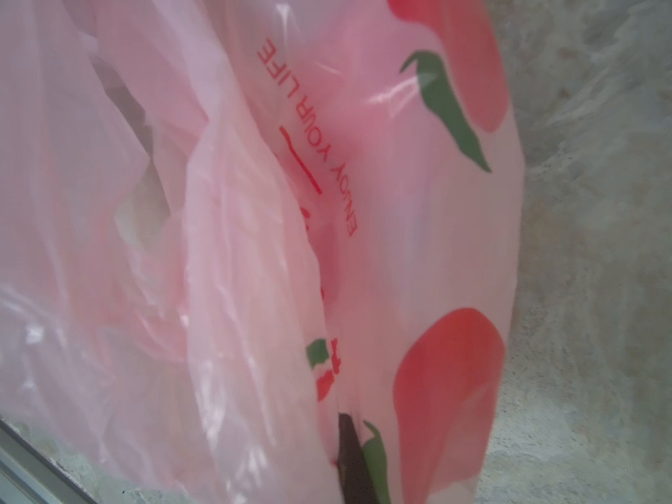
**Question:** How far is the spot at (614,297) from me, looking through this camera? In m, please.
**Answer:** 0.136 m

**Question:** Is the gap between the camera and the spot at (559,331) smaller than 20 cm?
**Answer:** yep

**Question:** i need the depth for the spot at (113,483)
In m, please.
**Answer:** 0.210 m

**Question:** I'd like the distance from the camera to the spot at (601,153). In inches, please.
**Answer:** 5.5 in

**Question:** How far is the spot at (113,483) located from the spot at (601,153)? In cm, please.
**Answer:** 37.5 cm

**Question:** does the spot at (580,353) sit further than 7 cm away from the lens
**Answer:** yep

